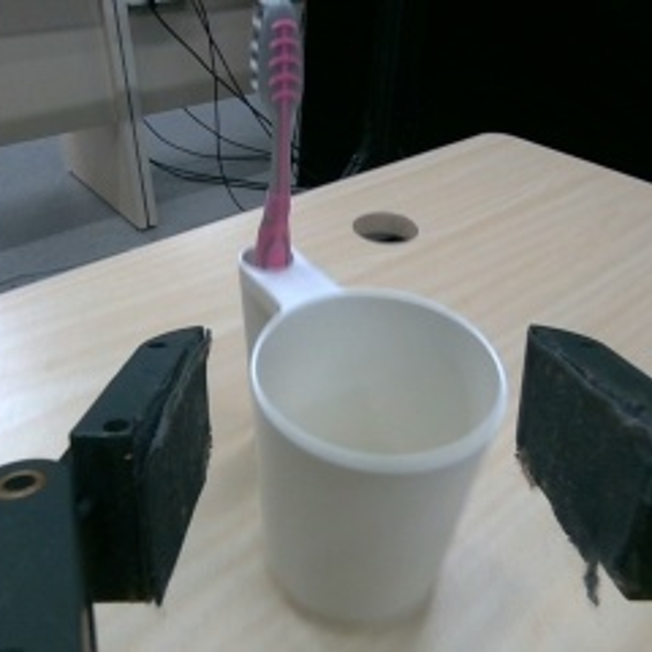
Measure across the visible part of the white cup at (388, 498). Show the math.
True span ≈ 11.2 cm
Edge pixels: (370, 291), (399, 616)
Span in pixels = √((399 - 370)² + (616 - 291)²) = 326 px
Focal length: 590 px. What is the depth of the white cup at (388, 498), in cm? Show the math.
Distance = focal length · true span / span in pixels = 590 · 11.2 / 326 = 20.3 cm
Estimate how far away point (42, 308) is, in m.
0.353
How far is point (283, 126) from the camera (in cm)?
17.0
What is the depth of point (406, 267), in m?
0.398
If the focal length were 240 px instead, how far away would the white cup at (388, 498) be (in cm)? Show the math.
Distance = focal length · true span / span in pixels = 240 · 11.2 / 326 = 8.2 cm
